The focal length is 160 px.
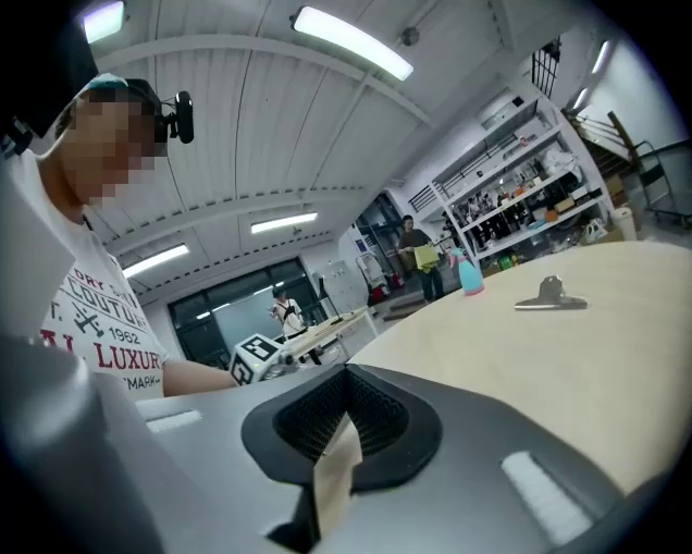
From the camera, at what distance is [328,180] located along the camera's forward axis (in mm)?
2516

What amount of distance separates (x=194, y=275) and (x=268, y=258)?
1687mm

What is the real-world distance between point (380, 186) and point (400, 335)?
128.23 inches

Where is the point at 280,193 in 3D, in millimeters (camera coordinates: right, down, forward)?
(-1002, -1277, 2253)

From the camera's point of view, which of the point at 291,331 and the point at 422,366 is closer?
the point at 422,366

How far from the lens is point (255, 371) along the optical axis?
211mm

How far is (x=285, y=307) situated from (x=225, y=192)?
5.717 ft

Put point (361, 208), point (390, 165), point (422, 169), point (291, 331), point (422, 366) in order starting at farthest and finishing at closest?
1. point (422, 169)
2. point (361, 208)
3. point (390, 165)
4. point (291, 331)
5. point (422, 366)

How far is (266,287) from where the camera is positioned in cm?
375.6

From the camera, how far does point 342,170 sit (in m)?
2.43

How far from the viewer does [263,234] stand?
3.08m

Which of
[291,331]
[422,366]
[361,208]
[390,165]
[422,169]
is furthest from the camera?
[422,169]

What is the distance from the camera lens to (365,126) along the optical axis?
5.671 feet

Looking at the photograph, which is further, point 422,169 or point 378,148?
point 422,169

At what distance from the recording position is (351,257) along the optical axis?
4828mm

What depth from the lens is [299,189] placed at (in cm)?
241.7

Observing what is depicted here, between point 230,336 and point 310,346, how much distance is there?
9.507 ft

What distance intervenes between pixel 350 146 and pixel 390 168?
1031mm

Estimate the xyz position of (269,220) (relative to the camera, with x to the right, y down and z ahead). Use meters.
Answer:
(-1.132, -0.836, 2.232)

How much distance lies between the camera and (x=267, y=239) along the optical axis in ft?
10.96

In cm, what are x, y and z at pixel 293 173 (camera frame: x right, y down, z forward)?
(-73.9, -144.8, 202.6)

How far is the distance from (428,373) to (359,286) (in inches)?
162.57
